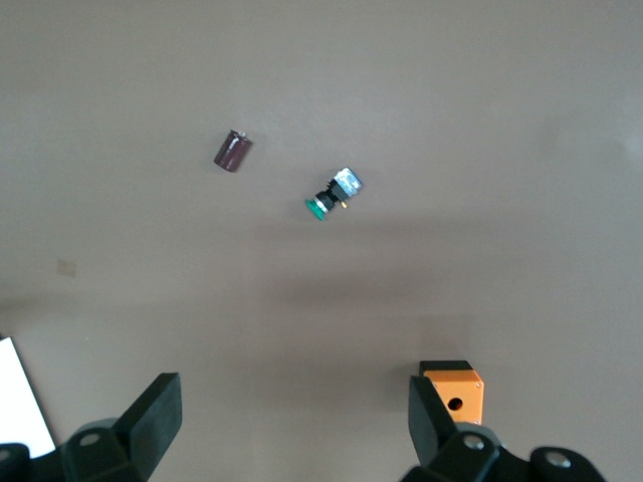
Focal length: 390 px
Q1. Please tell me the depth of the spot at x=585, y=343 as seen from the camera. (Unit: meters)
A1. Roughly 0.59 m.

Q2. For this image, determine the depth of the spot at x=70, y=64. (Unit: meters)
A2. Maybe 0.53 m.

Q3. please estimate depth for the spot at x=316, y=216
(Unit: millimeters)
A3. The depth is 543 mm.

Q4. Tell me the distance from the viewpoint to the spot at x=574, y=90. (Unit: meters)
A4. Roughly 0.52 m from the viewpoint.

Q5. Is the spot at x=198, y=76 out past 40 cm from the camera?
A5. Yes

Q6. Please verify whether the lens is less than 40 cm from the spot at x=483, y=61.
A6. No

